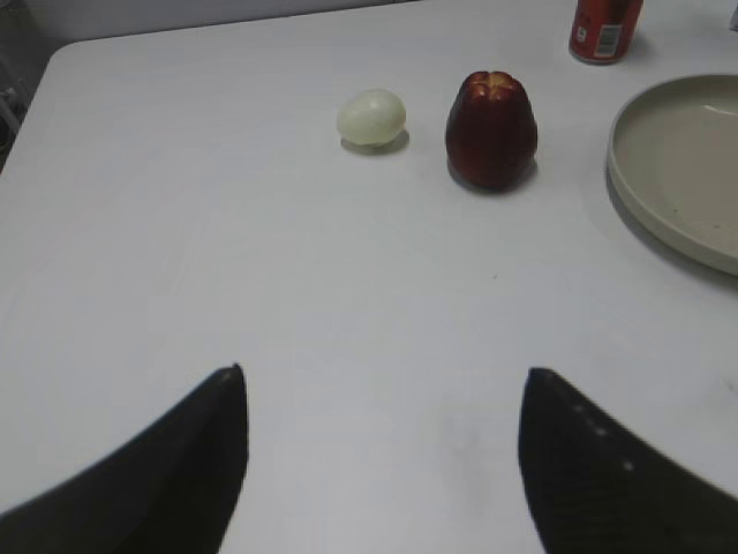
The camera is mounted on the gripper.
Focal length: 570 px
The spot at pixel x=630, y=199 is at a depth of 37 centimeters.
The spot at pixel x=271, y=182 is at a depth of 44 centimeters.
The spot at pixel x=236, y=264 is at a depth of 39 centimeters.
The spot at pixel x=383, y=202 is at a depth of 41 centimeters.
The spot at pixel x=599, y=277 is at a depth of 35 centimeters.
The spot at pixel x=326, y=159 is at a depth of 45 centimeters.
